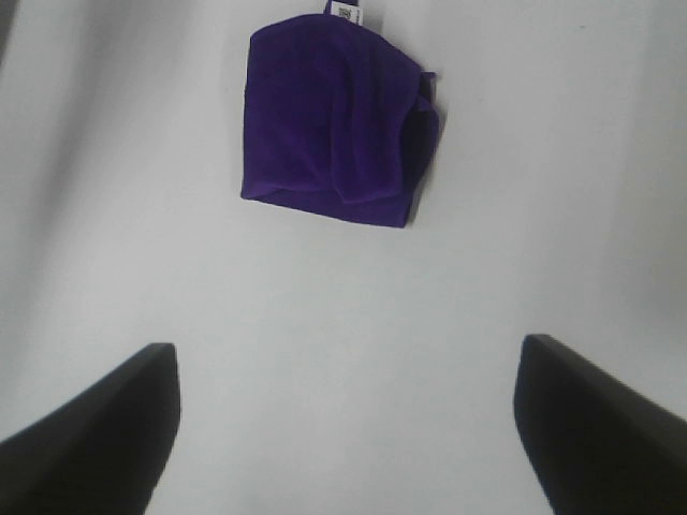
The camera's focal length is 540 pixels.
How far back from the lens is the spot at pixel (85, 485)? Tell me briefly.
Depth: 8.0 cm.
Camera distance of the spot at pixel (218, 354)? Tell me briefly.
45.2 cm.
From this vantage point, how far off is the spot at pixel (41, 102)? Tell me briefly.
52.3 cm, roughly.
